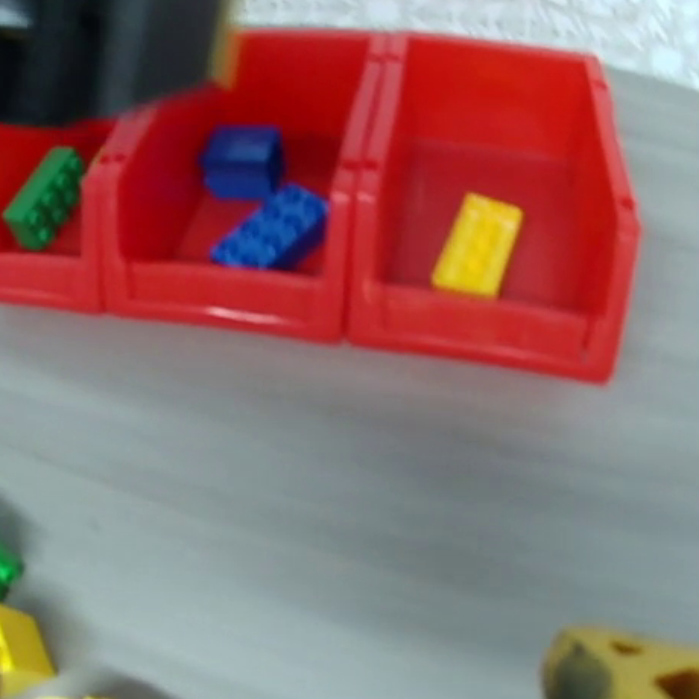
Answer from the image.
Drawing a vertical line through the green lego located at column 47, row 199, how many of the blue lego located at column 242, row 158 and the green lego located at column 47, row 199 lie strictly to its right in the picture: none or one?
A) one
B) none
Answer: A)
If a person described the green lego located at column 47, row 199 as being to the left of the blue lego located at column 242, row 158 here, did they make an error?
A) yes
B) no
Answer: B)
